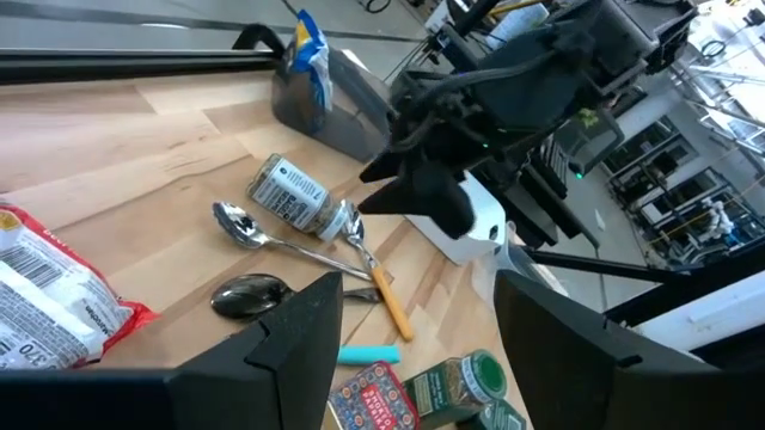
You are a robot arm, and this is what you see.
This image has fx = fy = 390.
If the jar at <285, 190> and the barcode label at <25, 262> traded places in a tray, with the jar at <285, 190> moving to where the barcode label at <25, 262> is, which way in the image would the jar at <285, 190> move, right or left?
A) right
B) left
B
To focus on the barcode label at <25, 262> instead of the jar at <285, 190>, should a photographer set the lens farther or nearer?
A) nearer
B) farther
A
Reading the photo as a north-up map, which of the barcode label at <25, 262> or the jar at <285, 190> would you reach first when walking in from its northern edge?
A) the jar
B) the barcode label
A
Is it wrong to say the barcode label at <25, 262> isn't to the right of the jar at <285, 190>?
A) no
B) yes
A
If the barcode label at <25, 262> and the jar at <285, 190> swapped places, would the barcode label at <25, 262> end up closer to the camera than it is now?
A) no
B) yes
A
